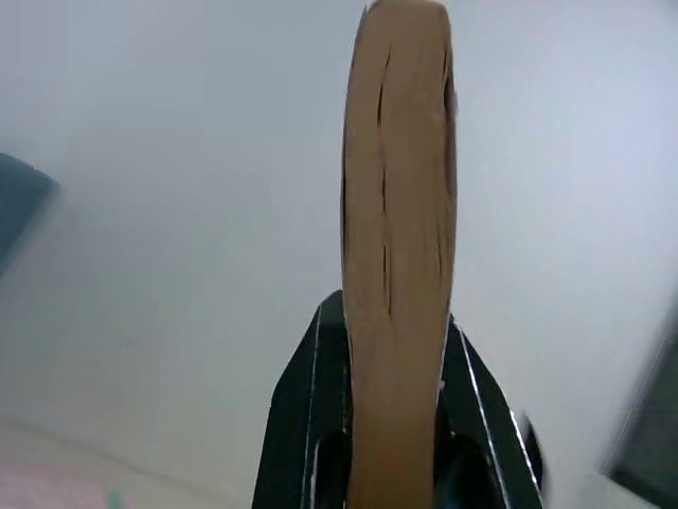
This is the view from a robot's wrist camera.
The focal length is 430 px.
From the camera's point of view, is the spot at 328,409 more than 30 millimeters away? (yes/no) yes
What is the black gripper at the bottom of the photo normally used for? It is used for grasping and holding objects.
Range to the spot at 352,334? 67 millimeters
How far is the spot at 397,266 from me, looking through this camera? 65 millimeters
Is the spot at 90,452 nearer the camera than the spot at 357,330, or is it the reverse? the spot at 357,330
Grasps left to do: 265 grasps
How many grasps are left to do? There are 265 grasps left to do.
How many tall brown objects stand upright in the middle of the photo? Just one
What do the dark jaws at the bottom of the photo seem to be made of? They seem to be made of hard black plastic.
